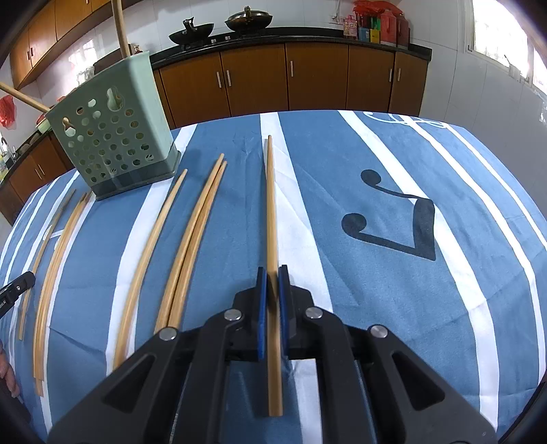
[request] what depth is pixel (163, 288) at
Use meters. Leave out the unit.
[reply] 0.130
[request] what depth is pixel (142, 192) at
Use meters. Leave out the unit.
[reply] 0.205
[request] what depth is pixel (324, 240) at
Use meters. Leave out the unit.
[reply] 0.147
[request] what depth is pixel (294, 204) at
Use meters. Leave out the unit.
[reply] 0.173
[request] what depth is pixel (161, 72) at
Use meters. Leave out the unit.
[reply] 0.887
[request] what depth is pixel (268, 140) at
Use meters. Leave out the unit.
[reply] 0.249
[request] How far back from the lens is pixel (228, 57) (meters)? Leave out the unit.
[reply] 0.921
